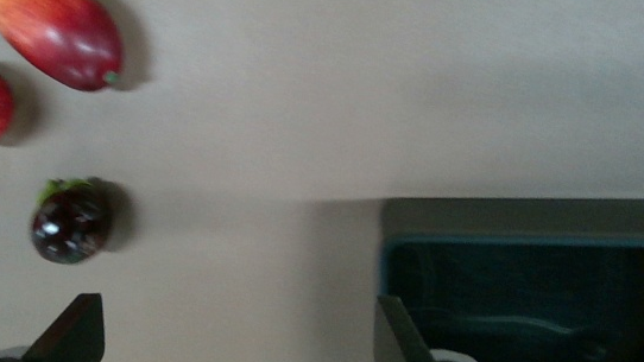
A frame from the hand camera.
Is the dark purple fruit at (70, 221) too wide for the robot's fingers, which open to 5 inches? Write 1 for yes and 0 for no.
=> 0
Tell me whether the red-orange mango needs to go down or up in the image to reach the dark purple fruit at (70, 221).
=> down
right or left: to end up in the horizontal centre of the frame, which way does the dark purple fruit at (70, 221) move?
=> right
